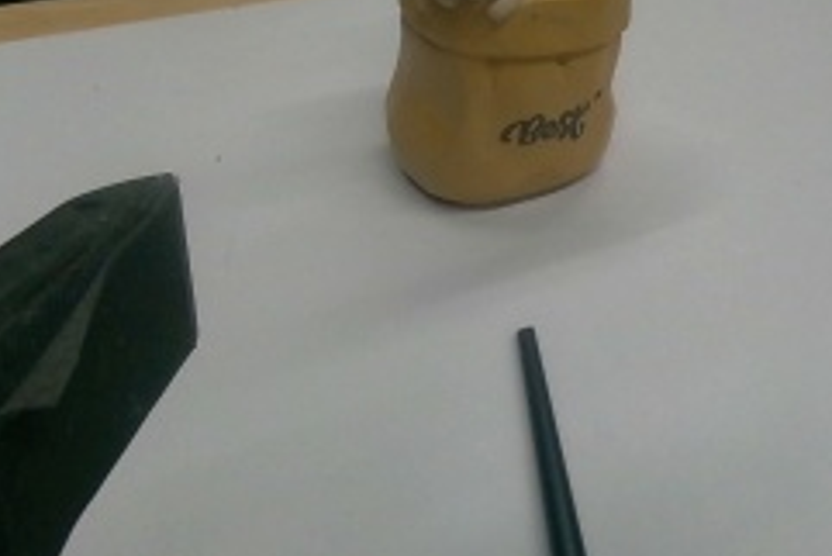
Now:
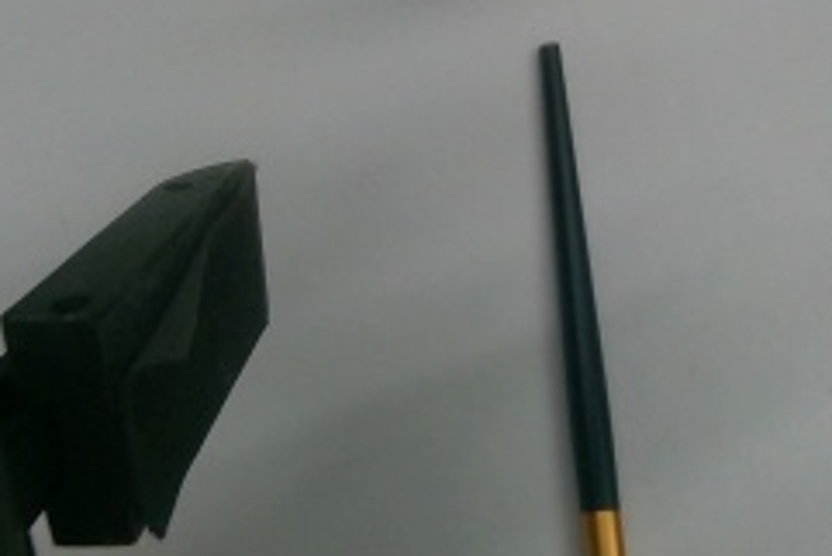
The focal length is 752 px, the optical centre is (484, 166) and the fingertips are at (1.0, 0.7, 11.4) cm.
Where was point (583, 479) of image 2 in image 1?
out of view
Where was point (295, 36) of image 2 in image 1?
[302, 341]
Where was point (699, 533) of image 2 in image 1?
out of view
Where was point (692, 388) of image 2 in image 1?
out of view
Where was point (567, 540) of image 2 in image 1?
out of view
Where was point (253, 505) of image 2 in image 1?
out of view
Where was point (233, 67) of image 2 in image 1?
[247, 370]
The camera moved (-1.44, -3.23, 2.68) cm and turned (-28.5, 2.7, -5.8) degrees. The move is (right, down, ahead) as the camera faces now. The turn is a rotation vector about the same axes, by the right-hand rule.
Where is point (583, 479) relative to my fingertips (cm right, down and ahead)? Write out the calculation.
Match in image 1: out of view, so can't triangulate
Depth: about 14.7 cm
Right of the camera = (x - centre x) * depth / focal length = (583 - 484) * 14.7 / 752 = 1.9 cm
Down from the camera = (y - centre y) * depth / focal length = (479 - 166) * 14.7 / 752 = 6.1 cm
Offset = (right, down, depth) - fingertips = (1.9, 6.1, 14.7) - (1.0, 0.7, 11.4) = (0.9, 5.4, 3.3) cm
Would closing now pinch that exact spot? no
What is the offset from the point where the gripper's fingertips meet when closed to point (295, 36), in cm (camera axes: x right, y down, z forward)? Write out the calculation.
Match in image 1: (302, 341)
Lens distortion: small
Without the rotation = (302, 341) rotated by (28.5, -2.7, 5.8) degrees = (262, -63)
Disparity in y = -63 - 36 = -99 px
Pixels from centre = -63 - 166 = -229 px
Depth = (focal length * move down - pixels from centre * move ahead) / disparity = (752 * (-3.23) - (-229) * 2.68) / (-99) = (-2428.96 - (-613.72)) / (-99) = -1815.24 / (-99) = 18.3 cm
Right of the camera = (x - centre x) * depth / focal length = (295 - 484) * 18.3 / 752 = -4.6 cm
Down from the camera = (y - centre y) * depth / focal length = (36 - 166) * 18.3 / 752 = -3.2 cm
Offset = (right, down, depth) - fingertips = (-4.6, -3.2, 18.3) - (1.0, 0.7, 11.4) = (-5.6, -3.9, 6.9) cm
Would closing now pinch that exact spot? no
